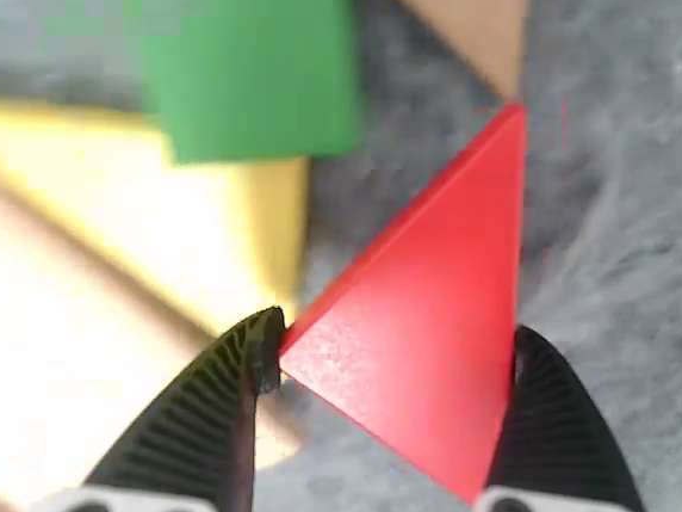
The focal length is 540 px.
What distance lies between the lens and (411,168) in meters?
0.118

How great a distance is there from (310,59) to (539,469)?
0.075 meters

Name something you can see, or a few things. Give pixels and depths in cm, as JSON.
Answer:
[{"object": "yellow triangle", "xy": [150, 210], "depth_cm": 12.5}, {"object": "red triangle", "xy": [429, 341], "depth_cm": 11.2}, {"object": "tan triangle", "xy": [459, 8], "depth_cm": 9.3}]

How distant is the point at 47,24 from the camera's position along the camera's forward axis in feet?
0.335

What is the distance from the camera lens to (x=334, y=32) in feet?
0.295

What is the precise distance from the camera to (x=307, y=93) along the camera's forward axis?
0.094m

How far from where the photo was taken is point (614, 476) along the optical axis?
0.267ft

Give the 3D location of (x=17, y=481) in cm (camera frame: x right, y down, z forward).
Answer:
(-10.9, 7.6, 18.6)

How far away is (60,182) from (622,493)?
0.121m

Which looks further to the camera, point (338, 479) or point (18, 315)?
point (338, 479)

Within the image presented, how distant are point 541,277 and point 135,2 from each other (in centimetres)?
10.6

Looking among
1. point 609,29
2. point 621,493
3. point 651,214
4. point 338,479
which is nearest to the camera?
point 621,493

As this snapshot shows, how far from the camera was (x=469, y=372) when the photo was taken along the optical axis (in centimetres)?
11.4

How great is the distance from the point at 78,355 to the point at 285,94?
0.331 feet

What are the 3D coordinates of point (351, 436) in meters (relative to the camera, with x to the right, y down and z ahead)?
(0.003, 0.057, 0.172)

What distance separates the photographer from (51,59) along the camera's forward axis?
10.6 centimetres

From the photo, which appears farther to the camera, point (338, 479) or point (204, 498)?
point (338, 479)

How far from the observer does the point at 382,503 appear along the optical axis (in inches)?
7.54
